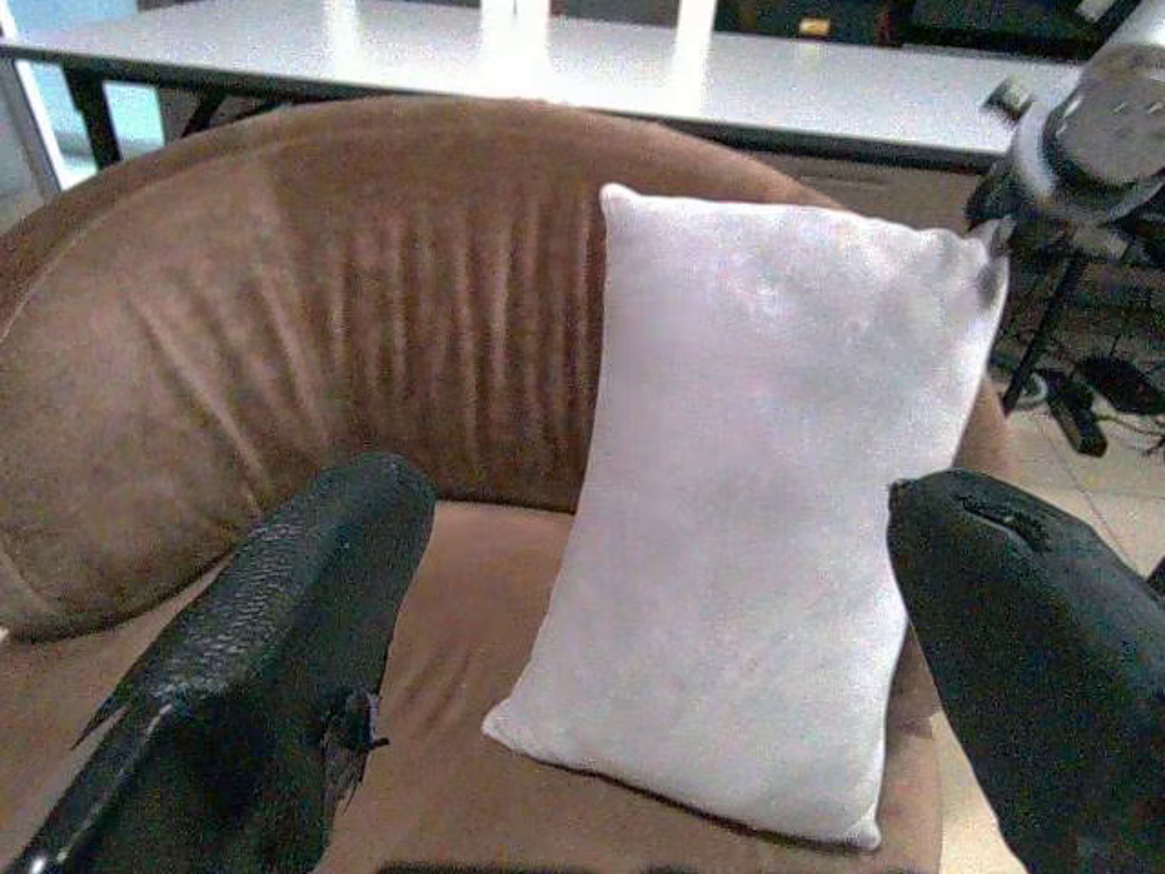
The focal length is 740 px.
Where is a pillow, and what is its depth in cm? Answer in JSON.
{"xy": [765, 512], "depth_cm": 48.2}
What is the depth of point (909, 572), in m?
0.10
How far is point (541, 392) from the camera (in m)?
0.73
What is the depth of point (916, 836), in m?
0.57
